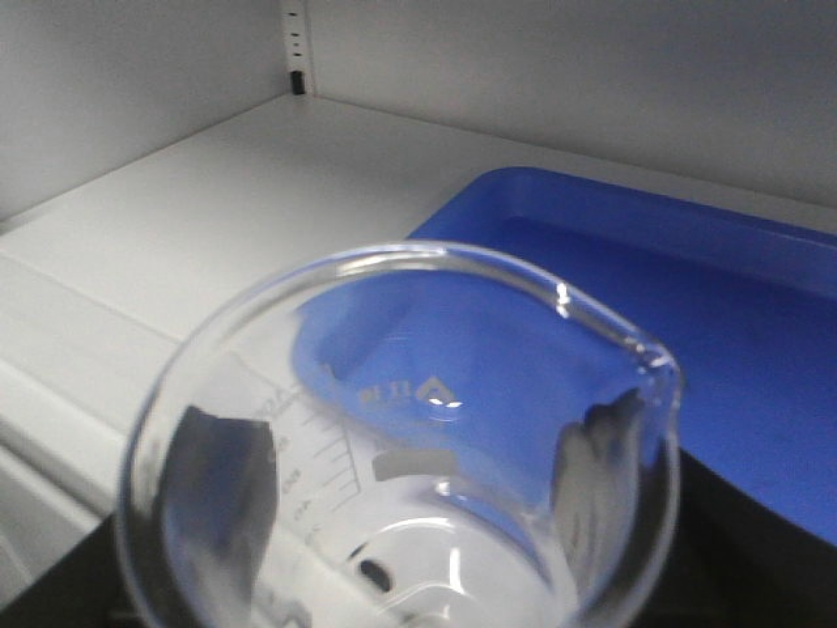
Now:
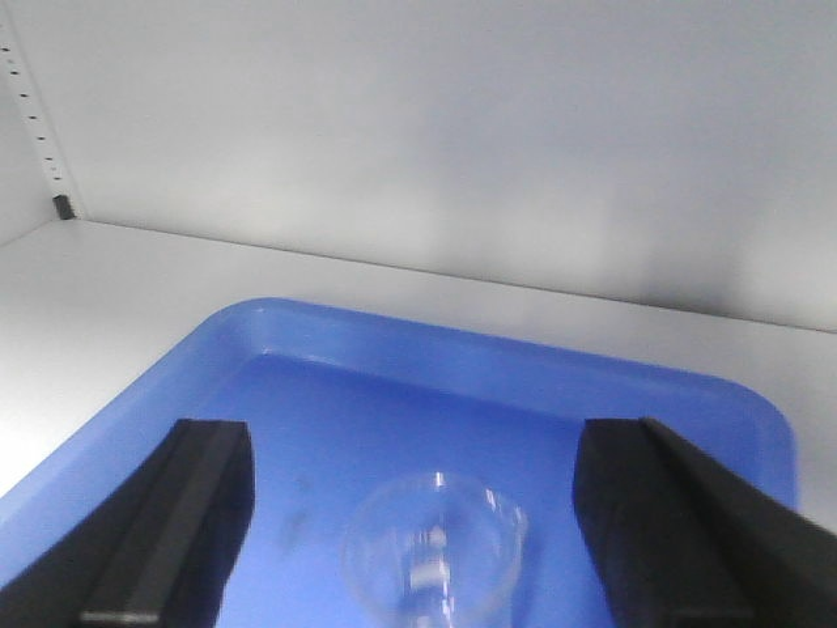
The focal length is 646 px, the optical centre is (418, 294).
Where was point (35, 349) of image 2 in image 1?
[306, 194]
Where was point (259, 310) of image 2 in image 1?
[520, 177]
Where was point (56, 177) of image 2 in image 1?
[297, 53]
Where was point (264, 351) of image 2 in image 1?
[518, 214]
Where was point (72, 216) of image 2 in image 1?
[303, 92]
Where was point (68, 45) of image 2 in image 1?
out of view
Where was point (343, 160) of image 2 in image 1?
[591, 52]
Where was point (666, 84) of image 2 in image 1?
out of view
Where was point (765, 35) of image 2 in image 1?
out of view
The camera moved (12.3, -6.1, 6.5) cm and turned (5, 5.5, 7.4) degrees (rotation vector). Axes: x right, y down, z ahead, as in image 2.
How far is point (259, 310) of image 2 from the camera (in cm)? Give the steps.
Same point in image 1: (520, 177)
Lens distortion: small
With the camera's turn undone = (520, 177) rotated by (-5, -5.5, -7.4) degrees = (445, 227)
Disparity in x = 445 − 259 = 186 px
Pixels from centre = 445 − 418 = 27 px
Depth = (focal length × move right − pixels from centre × move ahead) / disparity = (646 × 12.3 − 27 × 6.5) / 186 = (7945.8 − 175.5) / 186 = 7770.3 / 186 = 41.8 cm
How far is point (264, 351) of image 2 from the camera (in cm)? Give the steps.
Same point in image 1: (518, 214)
Lens distortion: small
With the camera's turn undone = (518, 214) rotated by (-5, -5.5, -7.4) degrees = (448, 263)
Disparity in x = 448 − 264 = 184 px
Pixels from centre = 448 − 418 = 30 px
Depth = (focal length × move right − pixels from centre × move ahead) / disparity = (646 × 12.3 − 30 × 6.5) / 184 = (7945.8 − 195) / 184 = 7750.8 / 184 = 42.1 cm
